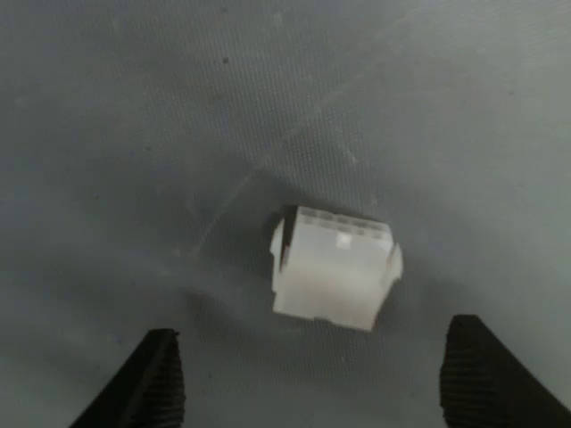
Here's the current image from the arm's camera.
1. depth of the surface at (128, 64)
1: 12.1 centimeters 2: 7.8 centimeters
1
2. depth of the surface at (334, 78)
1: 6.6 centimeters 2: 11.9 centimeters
2
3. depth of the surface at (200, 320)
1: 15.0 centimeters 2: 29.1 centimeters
1
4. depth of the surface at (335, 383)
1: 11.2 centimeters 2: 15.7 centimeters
2
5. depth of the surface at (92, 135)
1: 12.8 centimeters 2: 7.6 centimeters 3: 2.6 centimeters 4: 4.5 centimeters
1
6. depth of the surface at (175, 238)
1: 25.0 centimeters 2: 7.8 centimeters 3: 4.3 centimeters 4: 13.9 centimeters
4
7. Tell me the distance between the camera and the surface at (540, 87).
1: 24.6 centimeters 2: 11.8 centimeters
2
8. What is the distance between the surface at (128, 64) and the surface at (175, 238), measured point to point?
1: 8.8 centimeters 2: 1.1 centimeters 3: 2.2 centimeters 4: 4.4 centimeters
4
